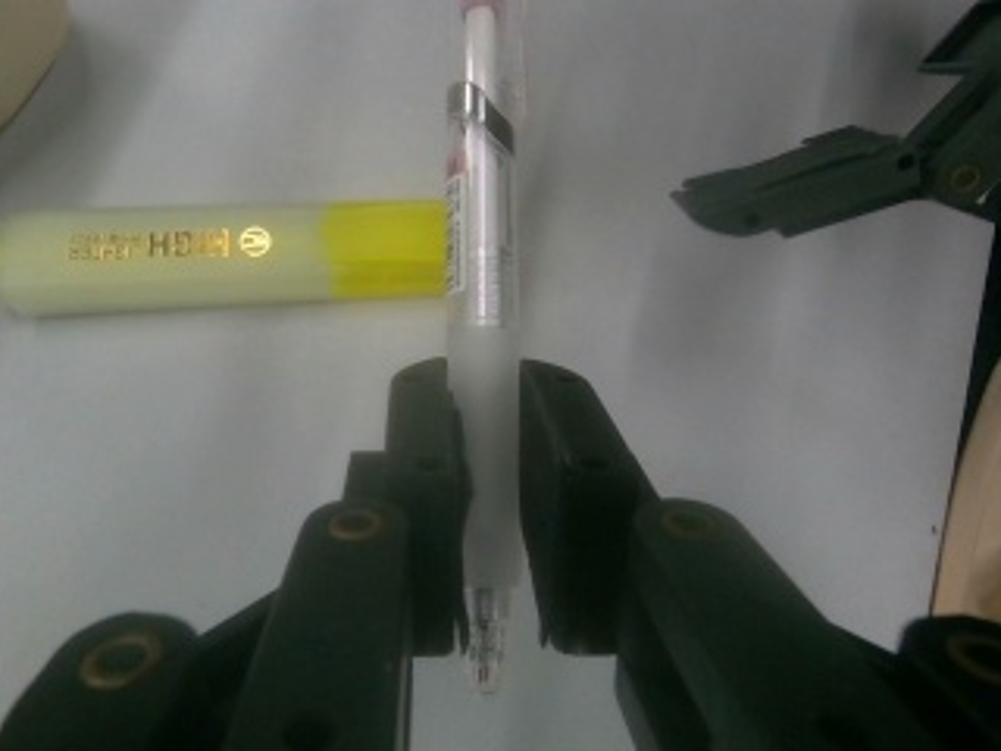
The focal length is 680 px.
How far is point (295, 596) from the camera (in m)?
0.061
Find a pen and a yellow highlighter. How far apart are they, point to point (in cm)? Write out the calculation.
Pen: at (480, 345), depth ≈ 9.1 cm
Yellow highlighter: at (98, 258), depth ≈ 15.8 cm
Offset across the image ≈ 8.6 cm
Depth offset = 15.8 − 9.1 = 6.7 cm
Distance = √(offset across the image² + depth offset²) = √(8.6² + 6.7²) = 10.9 cm
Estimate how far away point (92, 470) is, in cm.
15.9
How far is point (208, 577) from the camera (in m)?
0.156
